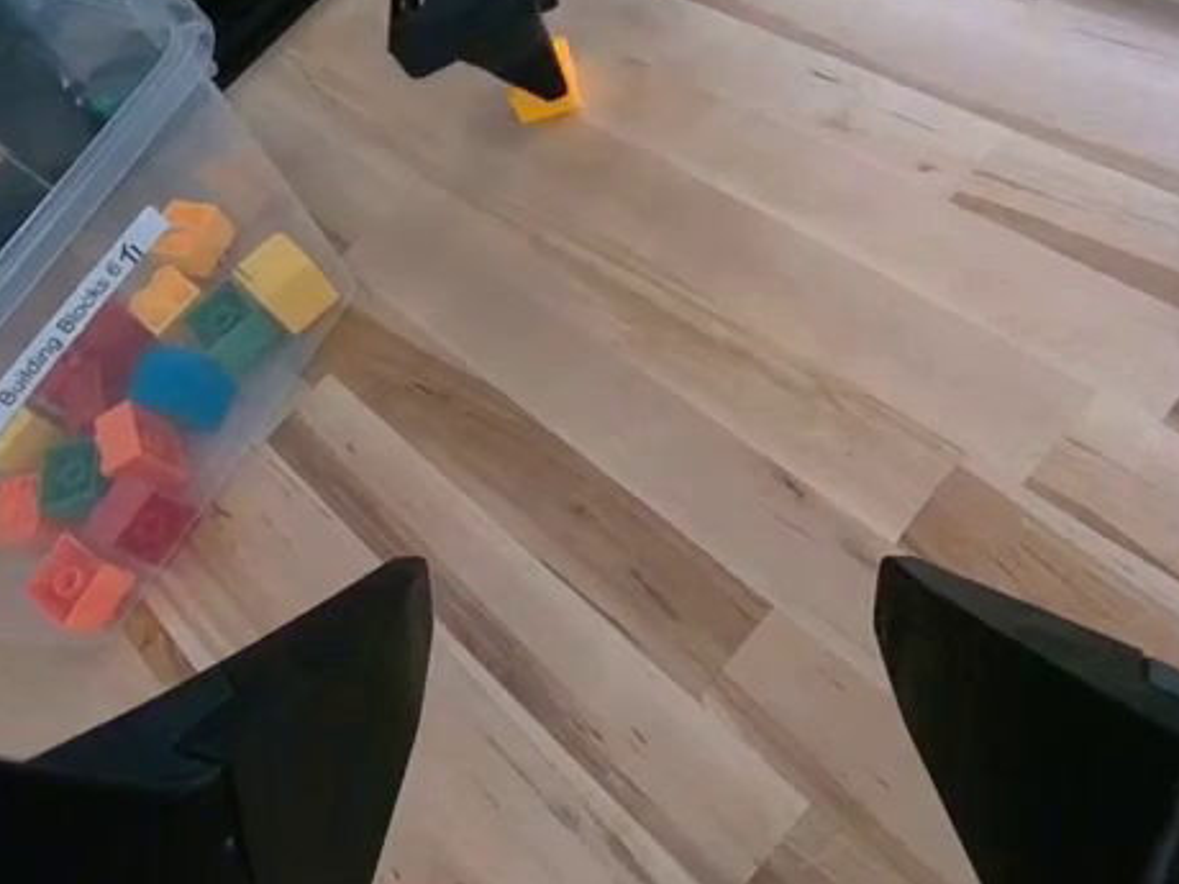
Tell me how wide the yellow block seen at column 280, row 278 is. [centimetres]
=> approx. 3.0 cm
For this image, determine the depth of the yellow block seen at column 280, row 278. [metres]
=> approx. 0.367 m
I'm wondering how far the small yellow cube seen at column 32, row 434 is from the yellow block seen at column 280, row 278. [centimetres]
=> approx. 11.9 cm
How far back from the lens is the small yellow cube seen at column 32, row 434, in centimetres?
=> approx. 29.3 cm
